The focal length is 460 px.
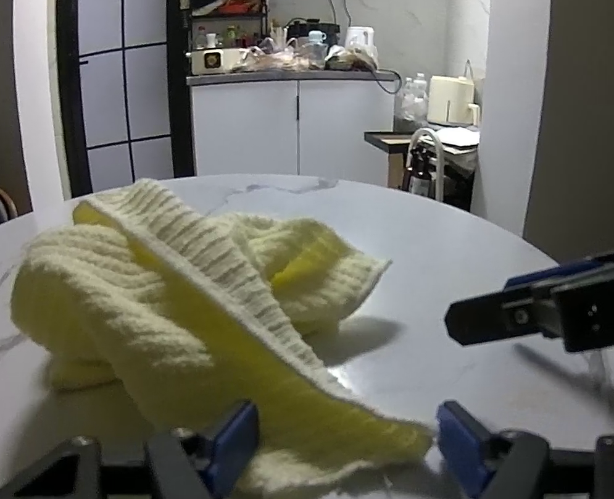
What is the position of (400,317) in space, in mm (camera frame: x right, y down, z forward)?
(51, 37, 241)

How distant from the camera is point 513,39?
3.402 ft

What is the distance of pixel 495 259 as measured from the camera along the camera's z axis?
311 mm

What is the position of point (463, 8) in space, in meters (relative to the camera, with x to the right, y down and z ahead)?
(0.889, -1.476, 2.349)

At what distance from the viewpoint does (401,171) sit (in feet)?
5.497

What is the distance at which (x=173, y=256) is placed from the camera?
19.3cm

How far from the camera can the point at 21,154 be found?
736mm

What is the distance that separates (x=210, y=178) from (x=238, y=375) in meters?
0.389

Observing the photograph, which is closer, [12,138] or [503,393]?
[503,393]

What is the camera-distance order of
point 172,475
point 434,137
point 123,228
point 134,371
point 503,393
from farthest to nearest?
point 434,137 → point 123,228 → point 503,393 → point 134,371 → point 172,475

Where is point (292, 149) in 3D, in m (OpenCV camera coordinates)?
(-0.071, -0.474, 2.121)

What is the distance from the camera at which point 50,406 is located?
0.569ft

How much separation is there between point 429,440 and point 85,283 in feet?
0.448

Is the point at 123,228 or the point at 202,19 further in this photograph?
the point at 202,19

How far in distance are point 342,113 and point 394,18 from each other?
35.15 inches

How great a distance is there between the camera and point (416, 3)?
2.457 m

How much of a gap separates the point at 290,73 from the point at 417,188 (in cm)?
95.1

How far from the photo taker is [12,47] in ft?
2.149

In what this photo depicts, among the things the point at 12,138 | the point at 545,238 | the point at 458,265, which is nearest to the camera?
the point at 458,265

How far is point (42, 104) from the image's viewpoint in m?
0.867

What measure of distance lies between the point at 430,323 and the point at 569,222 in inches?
45.13

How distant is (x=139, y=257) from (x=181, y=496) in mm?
141
